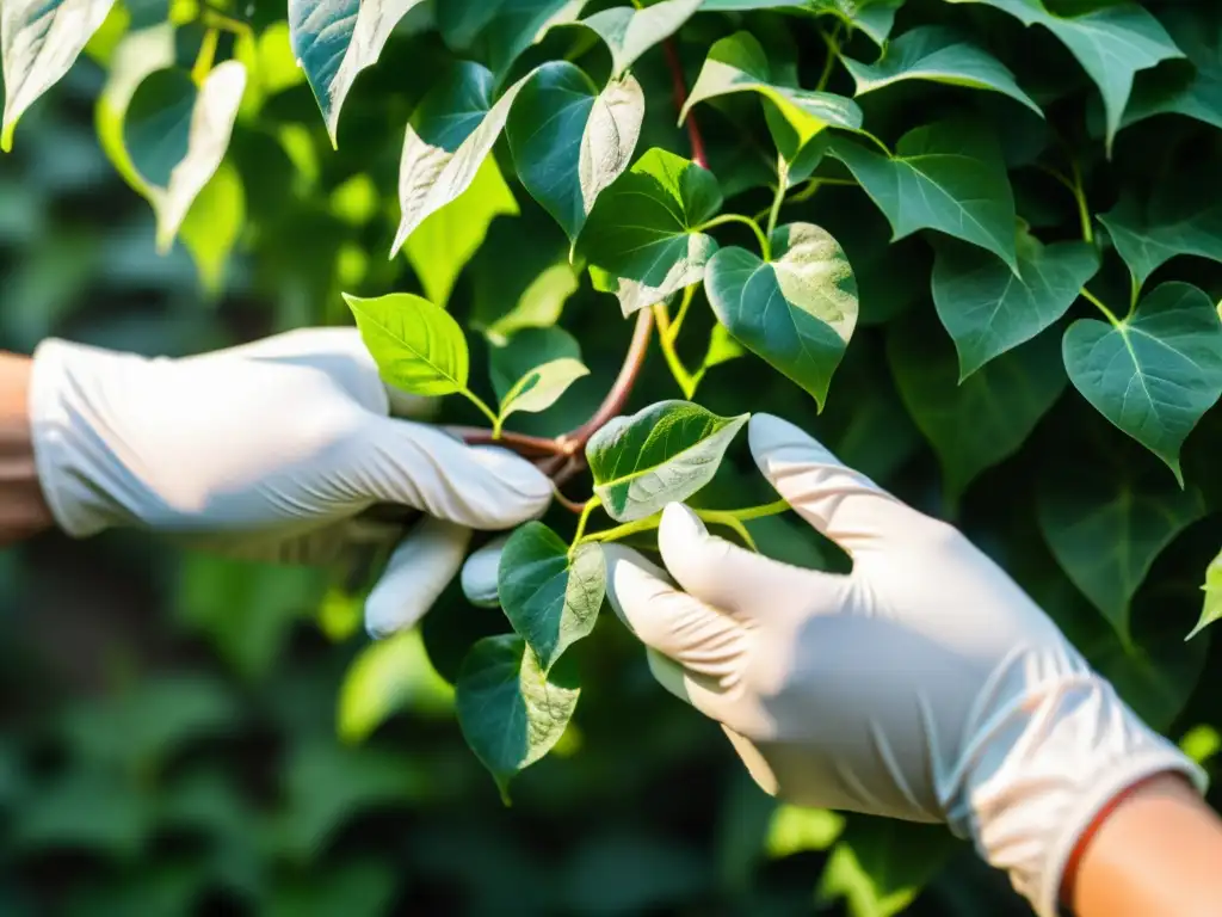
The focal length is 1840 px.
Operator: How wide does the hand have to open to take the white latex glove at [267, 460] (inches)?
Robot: ~3.6 in
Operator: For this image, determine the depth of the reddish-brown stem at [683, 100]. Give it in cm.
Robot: ~67.6 cm
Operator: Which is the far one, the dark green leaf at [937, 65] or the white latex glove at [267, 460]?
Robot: The white latex glove
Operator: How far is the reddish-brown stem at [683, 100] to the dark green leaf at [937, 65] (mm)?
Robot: ~99 mm
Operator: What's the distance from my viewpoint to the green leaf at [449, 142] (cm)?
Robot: ~65.1 cm
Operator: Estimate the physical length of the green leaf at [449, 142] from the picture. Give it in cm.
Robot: ~7.2 cm
